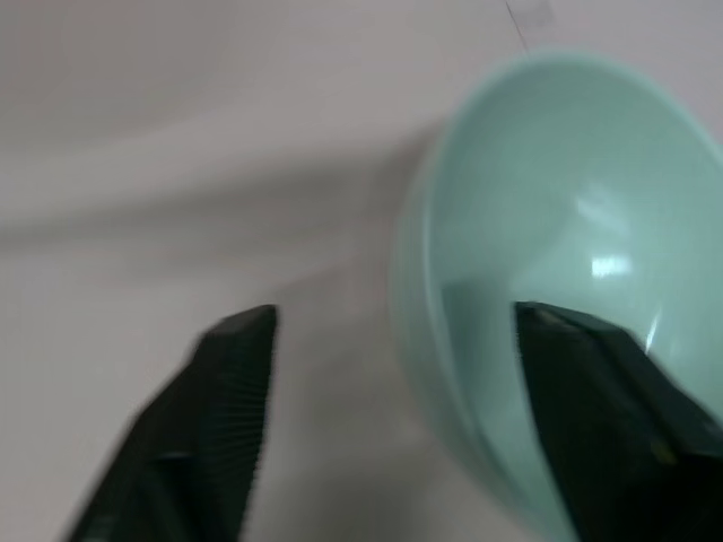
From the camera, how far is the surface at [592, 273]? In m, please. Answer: about 0.159 m
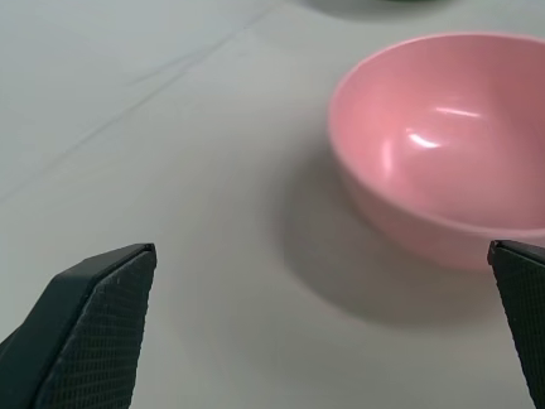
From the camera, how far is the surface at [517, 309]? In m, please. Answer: about 0.091 m
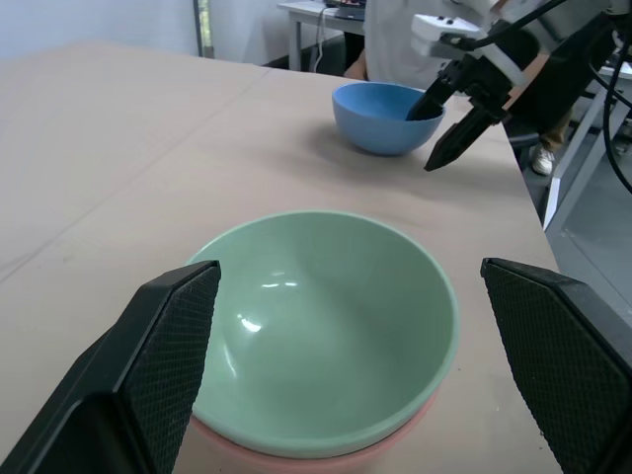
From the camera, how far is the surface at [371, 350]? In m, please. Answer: about 0.225 m
